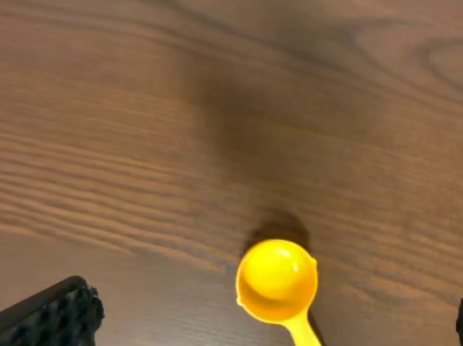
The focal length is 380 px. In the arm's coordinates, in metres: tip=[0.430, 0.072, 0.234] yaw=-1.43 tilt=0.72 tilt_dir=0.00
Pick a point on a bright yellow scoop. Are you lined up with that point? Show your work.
Bright yellow scoop: at (275, 277)
Spot straight below the gripper: (247, 277)
Gap right in the picture ≈ 0.024 m
Gap up in the picture ≈ 0.000 m
Picture right, in the arm's axes = (cos(yaw), sin(yaw)) = (cos(-1.43), sin(-1.43)) = (0.140, -0.990)
Picture up, in the arm's axes = (-sin(yaw), cos(yaw)) = (0.990, 0.140)
Move = gap right × picture right + gap up × picture up = 0.024 × (0.140, -0.990) + 0.000 × (0.990, 0.140) = (0.003, -0.024) m
Goal = tip + move = (0.430, 0.072) + (0.003, -0.024) = (0.433, 0.048) m
Distance to move = √(0.003² + (-0.024)²) = 0.024 m
Lined up (within 0.02 m)? 0.024 ≥ 0.02, so no
